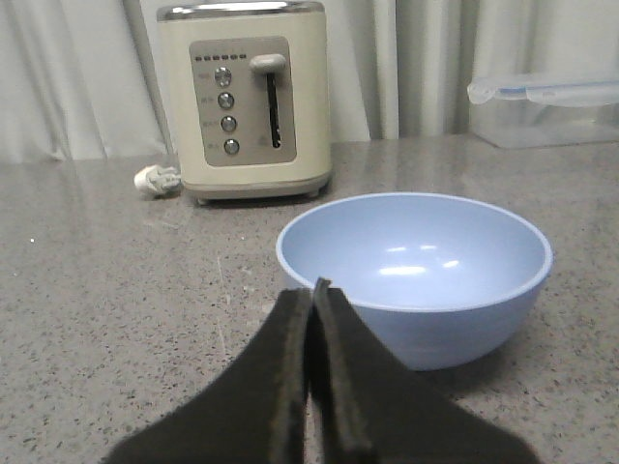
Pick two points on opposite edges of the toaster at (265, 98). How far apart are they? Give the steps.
Actual size ≈ 13.9 cm
Endpoints: (171, 103), (327, 96)
Apparent size = √((327 − 171)² + (103 − 96)²) = 156 px
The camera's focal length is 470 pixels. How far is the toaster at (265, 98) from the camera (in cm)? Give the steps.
Depth = focal length × actual size / apparent size = 470 × 13.9 / 156 = 41.9 cm
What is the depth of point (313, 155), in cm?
44.2
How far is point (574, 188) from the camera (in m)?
0.454
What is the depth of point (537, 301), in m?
0.284
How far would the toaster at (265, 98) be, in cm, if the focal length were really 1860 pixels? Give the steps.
Depth = focal length × actual size / apparent size = 1860 × 13.9 / 156 = 165.7 cm
